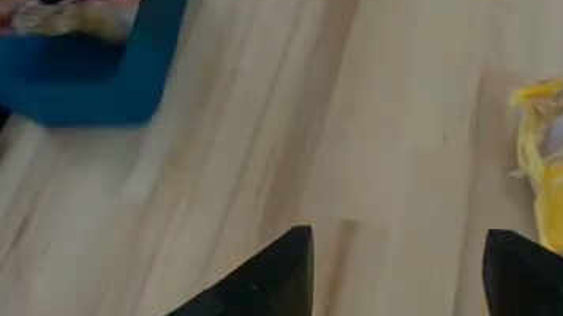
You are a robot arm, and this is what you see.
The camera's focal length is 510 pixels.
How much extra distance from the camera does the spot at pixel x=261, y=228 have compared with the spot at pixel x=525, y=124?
~2.0 in
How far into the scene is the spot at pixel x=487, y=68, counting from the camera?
~14.8 in
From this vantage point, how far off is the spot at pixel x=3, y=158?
~17.5 in
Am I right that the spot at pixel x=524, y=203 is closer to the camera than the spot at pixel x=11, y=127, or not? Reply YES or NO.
YES
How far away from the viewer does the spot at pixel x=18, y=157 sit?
~17.4 in
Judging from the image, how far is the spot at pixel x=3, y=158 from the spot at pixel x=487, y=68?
~15.3 in
